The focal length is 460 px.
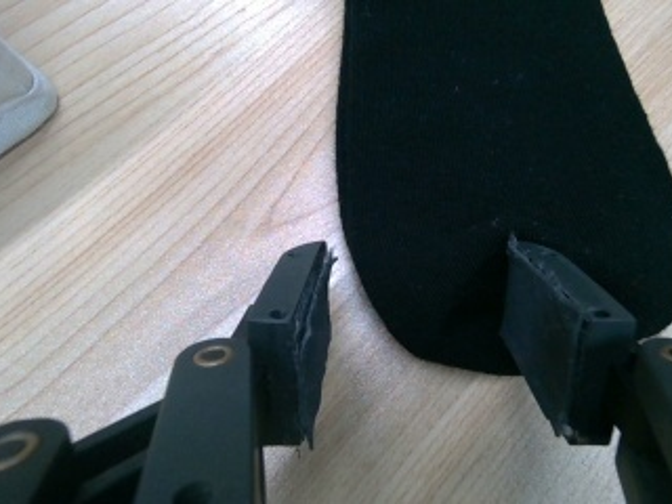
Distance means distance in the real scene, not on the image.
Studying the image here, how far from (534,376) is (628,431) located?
0.062ft

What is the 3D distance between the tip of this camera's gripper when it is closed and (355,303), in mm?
14

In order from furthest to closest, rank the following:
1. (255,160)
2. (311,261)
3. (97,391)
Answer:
1. (255,160)
2. (97,391)
3. (311,261)

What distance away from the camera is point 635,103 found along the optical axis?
130 millimetres

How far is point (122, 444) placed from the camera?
65 millimetres

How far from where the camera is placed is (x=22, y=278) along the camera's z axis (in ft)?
0.404

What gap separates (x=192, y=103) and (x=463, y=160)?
3.29 inches

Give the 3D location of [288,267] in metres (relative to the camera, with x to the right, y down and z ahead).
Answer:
(-0.009, 0.003, 0.087)

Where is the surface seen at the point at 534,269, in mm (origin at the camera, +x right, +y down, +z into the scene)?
(36, 3, 81)

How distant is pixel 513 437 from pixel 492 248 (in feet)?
0.146

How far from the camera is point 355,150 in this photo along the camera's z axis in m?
0.129

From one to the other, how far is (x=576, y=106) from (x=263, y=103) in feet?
0.307

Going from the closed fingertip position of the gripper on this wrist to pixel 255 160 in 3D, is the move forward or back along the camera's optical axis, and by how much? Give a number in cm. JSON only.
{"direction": "forward", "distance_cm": 2.0}

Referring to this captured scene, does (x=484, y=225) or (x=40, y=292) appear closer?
(x=484, y=225)

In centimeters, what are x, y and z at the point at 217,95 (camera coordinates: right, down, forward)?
(-3.6, -4.8, 14.2)

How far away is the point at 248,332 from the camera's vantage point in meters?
0.071

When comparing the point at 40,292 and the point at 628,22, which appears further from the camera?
the point at 628,22

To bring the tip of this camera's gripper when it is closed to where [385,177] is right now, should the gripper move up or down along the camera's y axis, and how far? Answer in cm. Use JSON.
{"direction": "up", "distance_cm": 2.6}

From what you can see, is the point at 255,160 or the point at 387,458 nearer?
the point at 387,458

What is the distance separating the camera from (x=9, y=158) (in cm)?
13.7

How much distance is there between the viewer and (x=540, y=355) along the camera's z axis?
0.249 feet

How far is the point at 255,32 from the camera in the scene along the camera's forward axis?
15.1cm

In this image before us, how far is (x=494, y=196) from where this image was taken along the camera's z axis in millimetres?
106

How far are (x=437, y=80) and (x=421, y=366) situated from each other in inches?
3.04

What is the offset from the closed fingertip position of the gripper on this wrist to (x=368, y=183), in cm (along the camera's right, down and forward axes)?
(-0.9, -2.6, 0.9)

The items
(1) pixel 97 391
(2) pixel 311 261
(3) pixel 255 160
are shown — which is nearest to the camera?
(2) pixel 311 261

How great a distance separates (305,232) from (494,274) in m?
0.051
